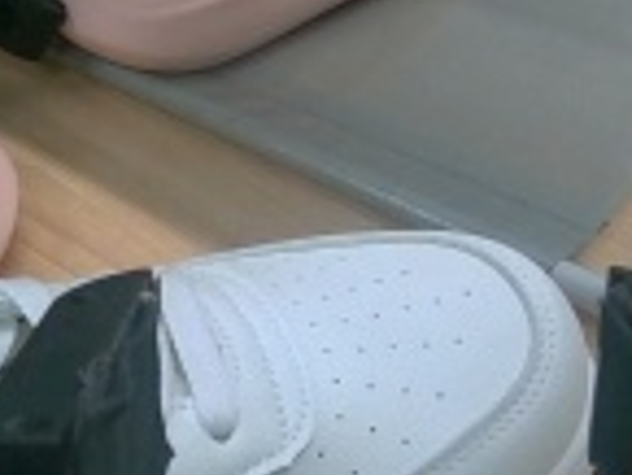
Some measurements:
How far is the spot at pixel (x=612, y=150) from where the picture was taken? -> 0.331m
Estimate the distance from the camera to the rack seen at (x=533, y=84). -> 0.360m
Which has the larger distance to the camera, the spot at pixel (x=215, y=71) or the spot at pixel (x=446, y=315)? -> the spot at pixel (x=215, y=71)
